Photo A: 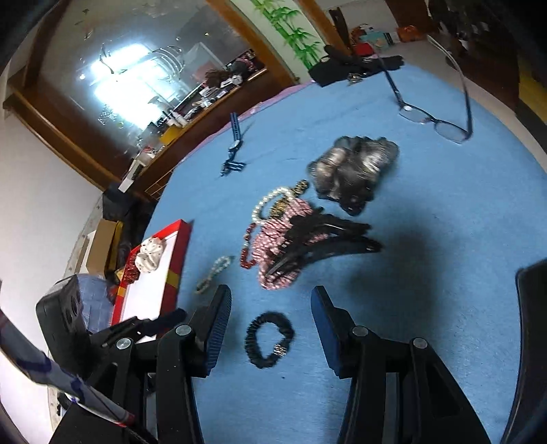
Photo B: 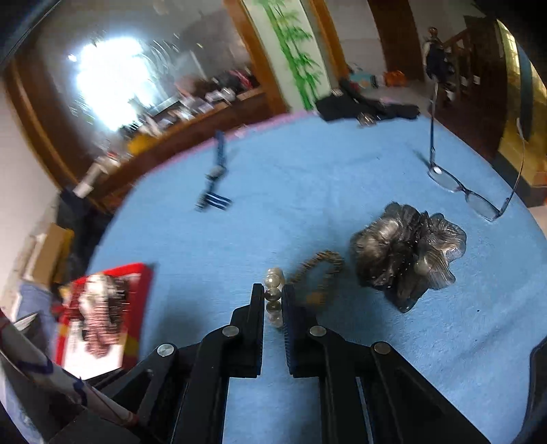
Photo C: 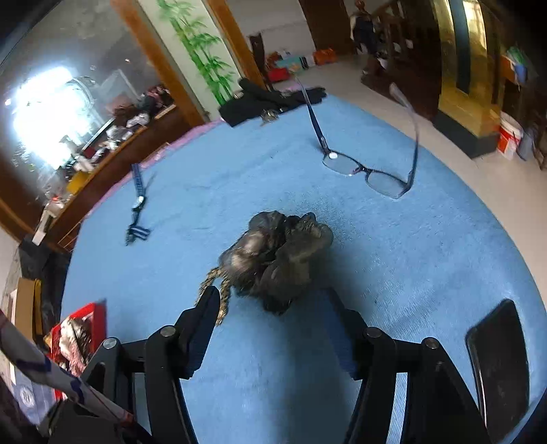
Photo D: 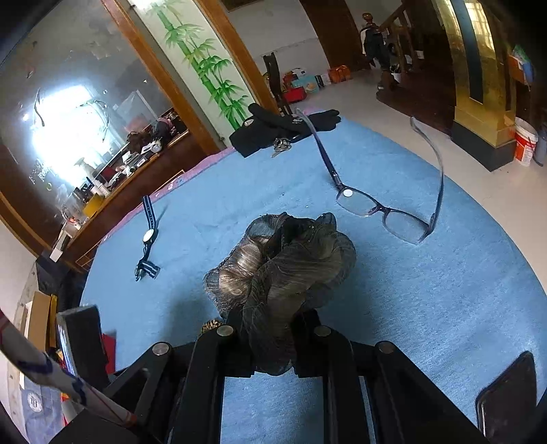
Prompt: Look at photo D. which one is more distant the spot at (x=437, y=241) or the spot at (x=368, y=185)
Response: Comparing the spot at (x=437, y=241) with the spot at (x=368, y=185), the object at greater depth is the spot at (x=368, y=185).

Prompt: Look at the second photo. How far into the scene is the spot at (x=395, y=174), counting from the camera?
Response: The z-distance from the camera to the spot at (x=395, y=174) is 25.7 cm.

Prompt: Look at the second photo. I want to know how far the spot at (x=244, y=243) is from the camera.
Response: From the lens, the spot at (x=244, y=243) is about 27.0 cm away.

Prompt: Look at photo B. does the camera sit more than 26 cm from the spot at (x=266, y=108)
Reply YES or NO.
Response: YES

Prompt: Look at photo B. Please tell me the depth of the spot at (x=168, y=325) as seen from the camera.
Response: The spot at (x=168, y=325) appears at a camera distance of 22.5 cm.

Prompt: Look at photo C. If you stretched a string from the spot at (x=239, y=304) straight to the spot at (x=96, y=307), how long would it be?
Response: The 3D distance between the spot at (x=239, y=304) and the spot at (x=96, y=307) comes to 28.1 cm.

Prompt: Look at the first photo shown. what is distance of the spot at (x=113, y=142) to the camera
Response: The distance between the lens and the spot at (x=113, y=142) is 108.6 cm.

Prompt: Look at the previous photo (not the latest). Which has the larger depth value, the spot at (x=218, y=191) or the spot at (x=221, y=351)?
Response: Between the spot at (x=218, y=191) and the spot at (x=221, y=351), the more distant from the lens is the spot at (x=218, y=191).

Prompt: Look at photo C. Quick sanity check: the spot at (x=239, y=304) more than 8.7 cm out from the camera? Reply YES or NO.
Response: YES

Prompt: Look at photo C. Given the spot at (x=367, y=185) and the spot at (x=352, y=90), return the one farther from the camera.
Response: When the spot at (x=367, y=185) and the spot at (x=352, y=90) are compared by camera distance, the farther is the spot at (x=352, y=90).

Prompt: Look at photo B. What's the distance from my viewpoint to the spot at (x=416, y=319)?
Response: The spot at (x=416, y=319) sits 14.0 cm from the camera.

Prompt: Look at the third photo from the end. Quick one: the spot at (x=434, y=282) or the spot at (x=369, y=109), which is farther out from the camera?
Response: Comparing the spot at (x=369, y=109) with the spot at (x=434, y=282), the object at greater depth is the spot at (x=369, y=109).

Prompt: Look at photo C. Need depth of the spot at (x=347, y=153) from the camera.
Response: The z-distance from the camera to the spot at (x=347, y=153) is 28.0 cm.

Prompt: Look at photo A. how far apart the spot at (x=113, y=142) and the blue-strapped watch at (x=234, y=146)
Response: Measured in 3D, the distance from the spot at (x=113, y=142) to the blue-strapped watch at (x=234, y=146) is 127.0 cm.

